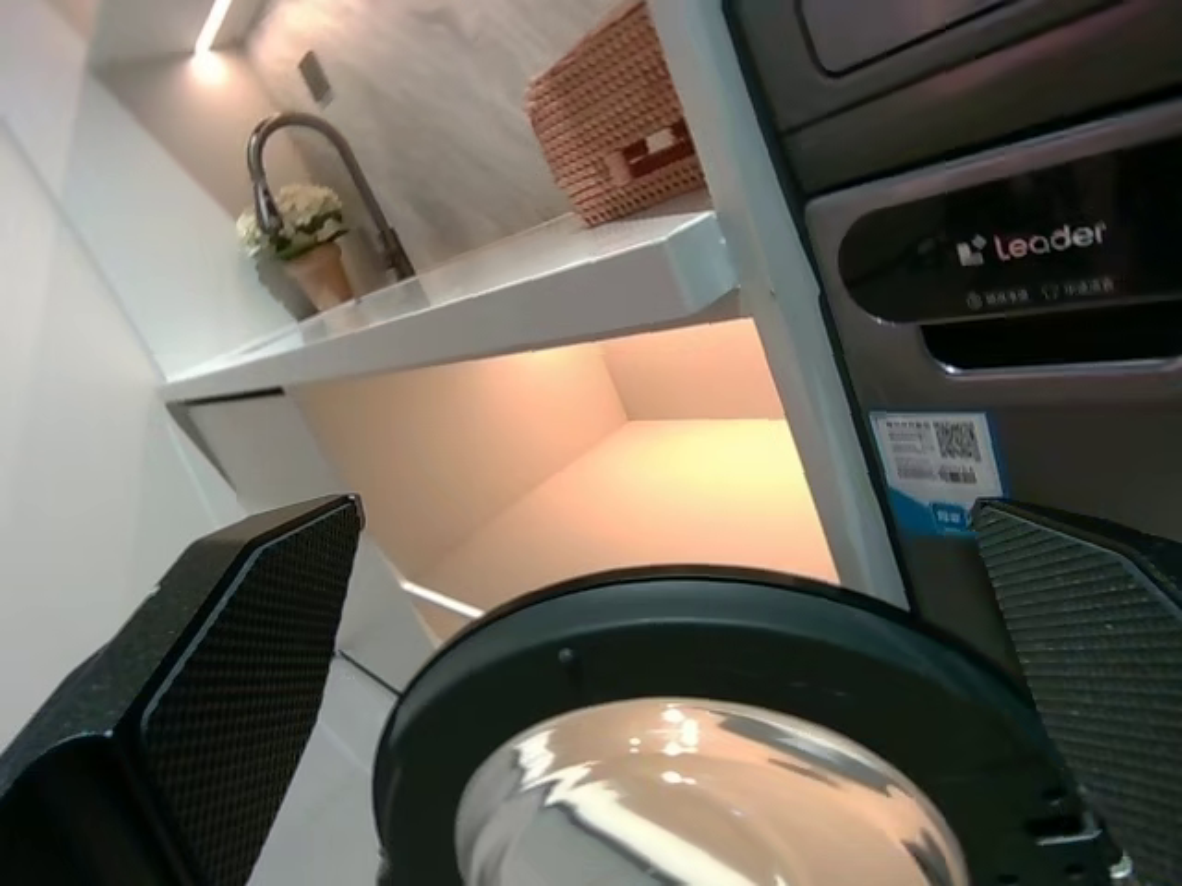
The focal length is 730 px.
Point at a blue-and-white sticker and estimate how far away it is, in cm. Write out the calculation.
Location: (937, 453)
Opposite edges: (886, 481), (996, 456)
Span in the image = √((996 − 886)² + (481 − 456)²) = 113 px
True span ≈ 5.5 cm
Distance from the camera = focal length × true span / span in the image = 730 × 5.5 / 113 = 35.5 cm
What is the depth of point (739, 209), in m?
0.33
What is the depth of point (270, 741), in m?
0.08
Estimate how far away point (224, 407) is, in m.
1.12
